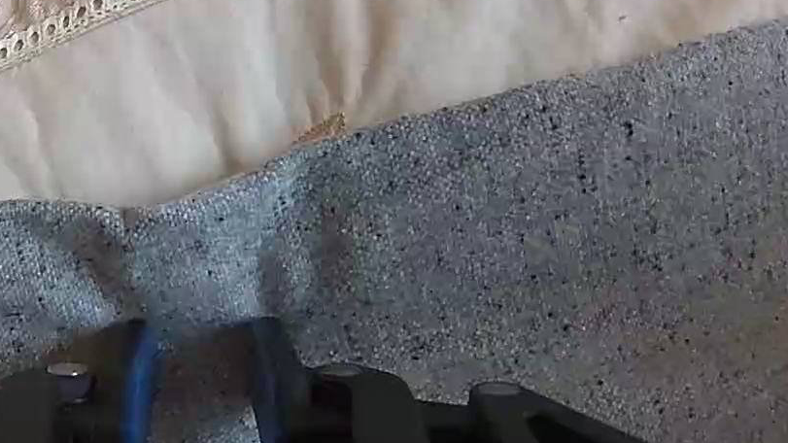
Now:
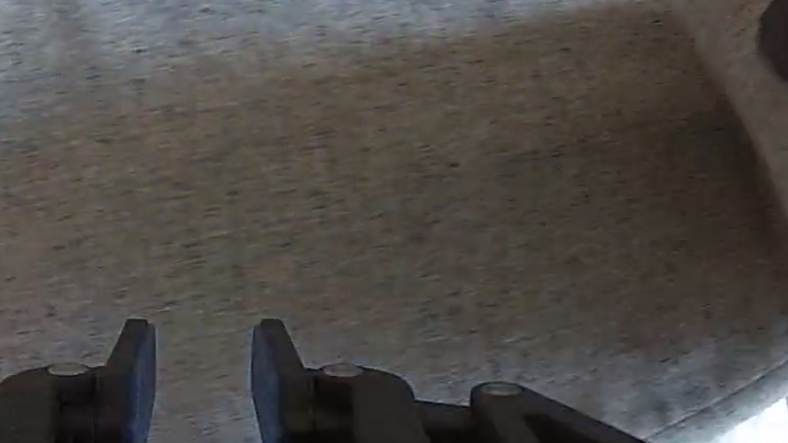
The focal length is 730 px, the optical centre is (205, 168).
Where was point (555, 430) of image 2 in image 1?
on the gripper
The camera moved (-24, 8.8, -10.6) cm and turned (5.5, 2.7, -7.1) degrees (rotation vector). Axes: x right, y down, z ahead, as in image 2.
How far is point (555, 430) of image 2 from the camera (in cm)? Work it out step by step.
Same point in image 1: it moves with the camera, so can't triangulate
Depth by eye ≈ 8.4 cm
